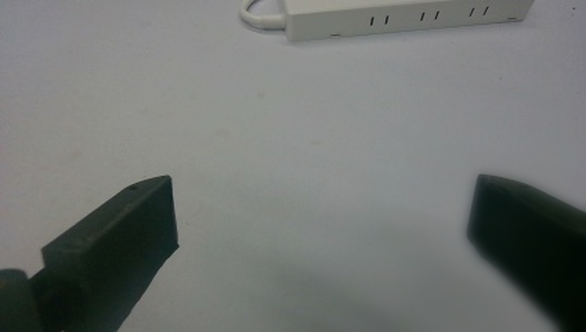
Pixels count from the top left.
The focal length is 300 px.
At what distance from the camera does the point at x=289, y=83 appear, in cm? Measured from the camera, the point at x=289, y=83 is 21.9 cm away.
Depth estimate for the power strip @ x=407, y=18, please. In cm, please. The z-distance from the camera to the power strip @ x=407, y=18 is 25.1 cm.
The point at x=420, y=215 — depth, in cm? The depth of the point at x=420, y=215 is 15.1 cm.
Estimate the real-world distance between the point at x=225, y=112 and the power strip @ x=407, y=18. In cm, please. The vector from the point at x=225, y=112 to the power strip @ x=407, y=18 has a length of 17.3 cm.
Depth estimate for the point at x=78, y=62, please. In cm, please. The point at x=78, y=62 has a depth from the camera of 24.1 cm.
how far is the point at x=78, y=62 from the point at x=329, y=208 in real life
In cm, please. Taking depth into account, the point at x=329, y=208 and the point at x=78, y=62 are 23.5 cm apart.
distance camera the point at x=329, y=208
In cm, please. The z-distance from the camera to the point at x=329, y=208 is 15.5 cm.
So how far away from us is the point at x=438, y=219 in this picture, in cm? The point at x=438, y=219 is at a depth of 15.0 cm.
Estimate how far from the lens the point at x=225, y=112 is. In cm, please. Looking through the camera, the point at x=225, y=112 is about 20.1 cm away.
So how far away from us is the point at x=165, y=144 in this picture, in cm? Measured from the camera, the point at x=165, y=144 is 18.4 cm away.
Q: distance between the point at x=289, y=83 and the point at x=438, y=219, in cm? Between the point at x=289, y=83 and the point at x=438, y=219, the distance is 13.4 cm.
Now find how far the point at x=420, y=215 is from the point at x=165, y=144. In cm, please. The point at x=165, y=144 and the point at x=420, y=215 are 15.1 cm apart.
